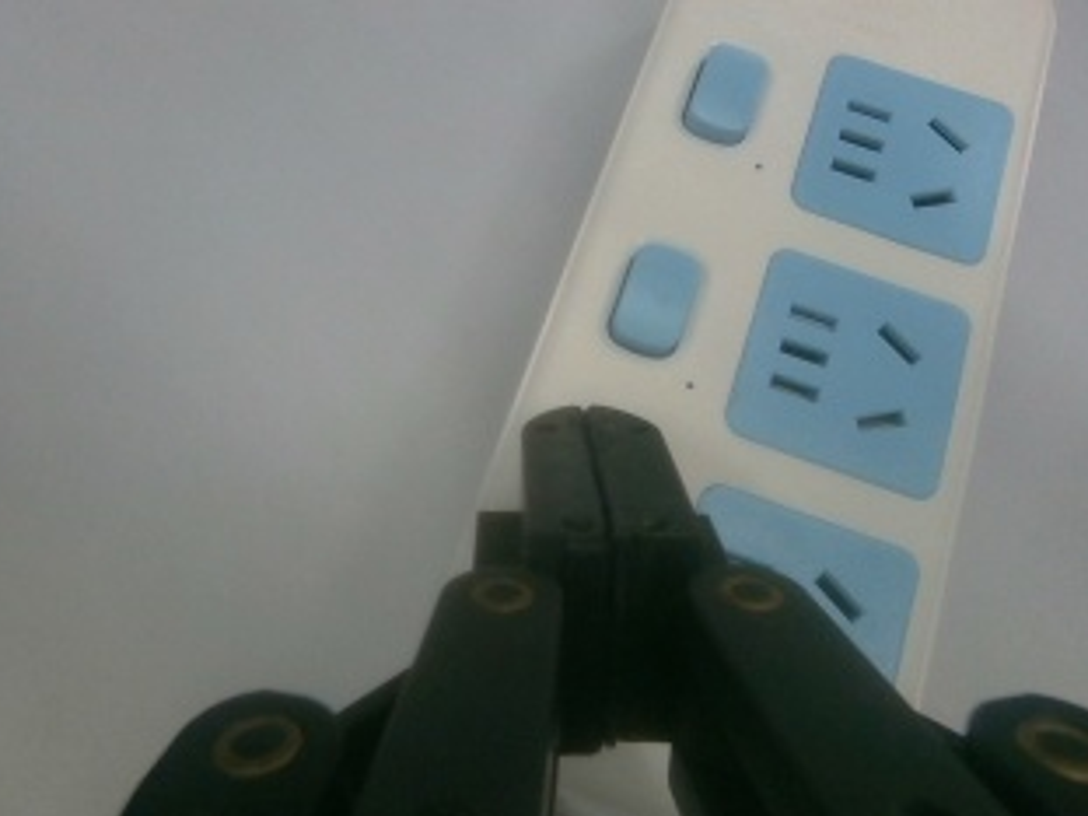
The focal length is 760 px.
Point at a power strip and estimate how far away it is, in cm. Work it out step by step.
Pixel: (778, 299)
Opposite edges: (570, 262), (991, 352)
Apparent size = √((991 − 570)² + (352 − 262)²) = 431 px
Real size ≈ 7.1 cm
Distance from the camera = focal length × real size / apparent size = 760 × 7.1 / 431 = 12.5 cm
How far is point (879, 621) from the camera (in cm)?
11.1
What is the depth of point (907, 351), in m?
0.123
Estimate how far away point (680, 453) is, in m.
0.117
